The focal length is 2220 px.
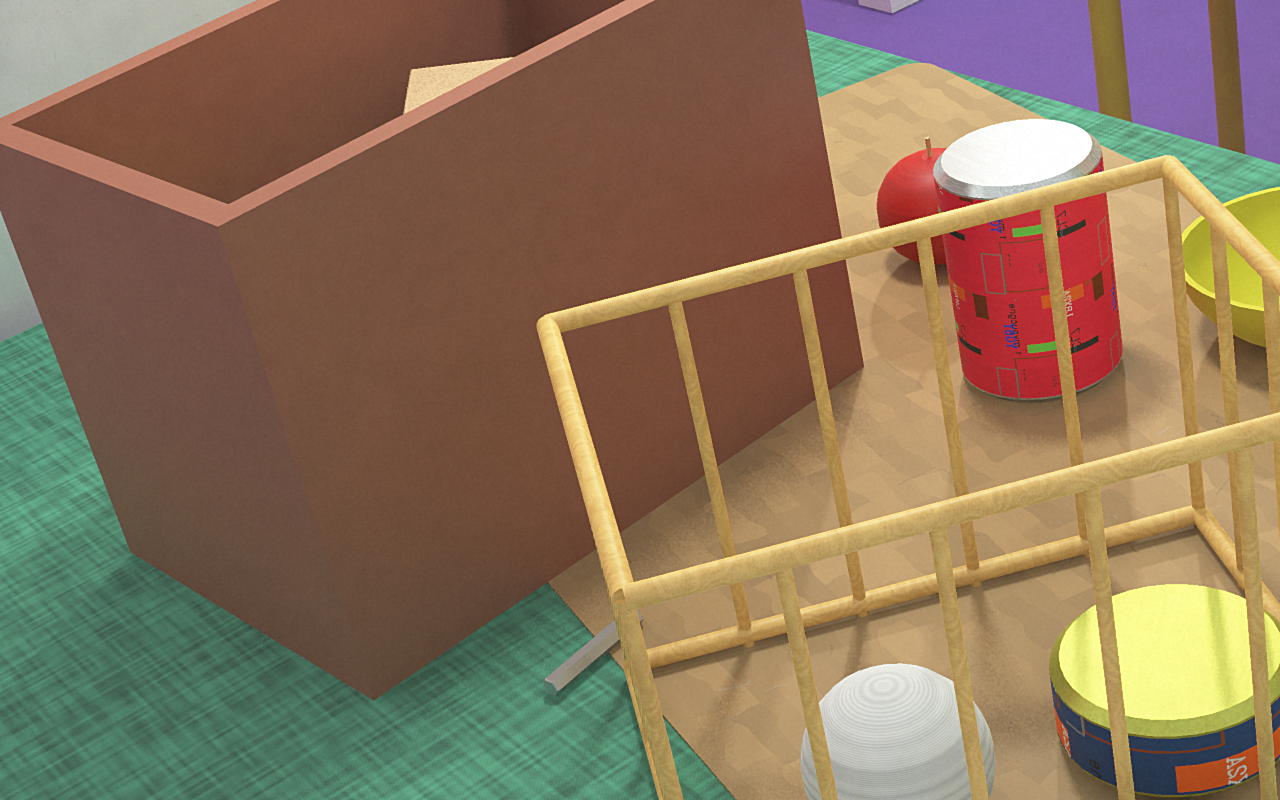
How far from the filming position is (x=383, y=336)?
2.845 feet

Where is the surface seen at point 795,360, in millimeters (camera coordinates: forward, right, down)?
(1031, 72, -18)

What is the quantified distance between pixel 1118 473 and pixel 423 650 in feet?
1.191

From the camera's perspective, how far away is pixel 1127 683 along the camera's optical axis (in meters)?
0.773

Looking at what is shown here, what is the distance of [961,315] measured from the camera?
100.5cm

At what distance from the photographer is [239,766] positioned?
89.4cm

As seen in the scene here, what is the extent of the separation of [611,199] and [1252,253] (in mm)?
285

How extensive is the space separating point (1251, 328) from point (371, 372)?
38.8 centimetres

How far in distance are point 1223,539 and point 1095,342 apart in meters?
0.145

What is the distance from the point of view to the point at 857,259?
116.2cm

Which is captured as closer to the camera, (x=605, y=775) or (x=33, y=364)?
(x=605, y=775)

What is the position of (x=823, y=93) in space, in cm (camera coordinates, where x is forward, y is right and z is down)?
(136.1, 11.2, -18.8)

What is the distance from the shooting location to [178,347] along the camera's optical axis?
0.887 meters

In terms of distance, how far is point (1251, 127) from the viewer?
257.5 cm

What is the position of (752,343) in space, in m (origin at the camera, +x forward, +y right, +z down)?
(1.009, 0.051, -0.026)

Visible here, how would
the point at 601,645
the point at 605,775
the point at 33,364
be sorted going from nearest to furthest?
the point at 605,775
the point at 601,645
the point at 33,364

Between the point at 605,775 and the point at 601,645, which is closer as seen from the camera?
the point at 605,775

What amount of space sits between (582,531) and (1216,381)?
0.956ft

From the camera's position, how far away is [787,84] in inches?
38.60

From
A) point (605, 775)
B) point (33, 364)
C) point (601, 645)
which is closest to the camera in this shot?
point (605, 775)

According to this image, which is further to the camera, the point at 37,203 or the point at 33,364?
the point at 33,364

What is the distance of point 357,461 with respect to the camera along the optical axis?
2.869 ft

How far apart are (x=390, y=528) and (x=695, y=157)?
0.208 metres
